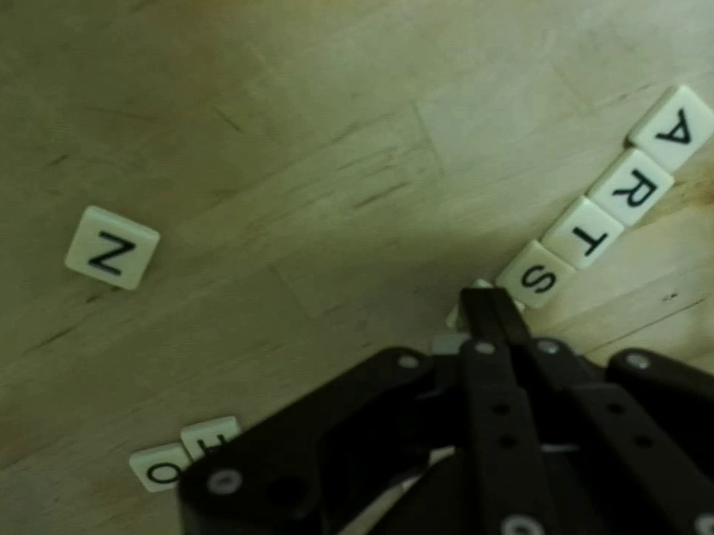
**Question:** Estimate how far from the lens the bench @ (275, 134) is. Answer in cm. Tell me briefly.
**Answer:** In camera coordinates, the bench @ (275, 134) has a depth of 13.8 centimeters.

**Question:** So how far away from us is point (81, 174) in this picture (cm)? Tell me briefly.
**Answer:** The camera is separated from point (81, 174) by 13.8 centimeters.

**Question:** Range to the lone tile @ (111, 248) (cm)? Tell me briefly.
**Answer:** The lone tile @ (111, 248) lies at roughly 14.4 centimeters from the camera.

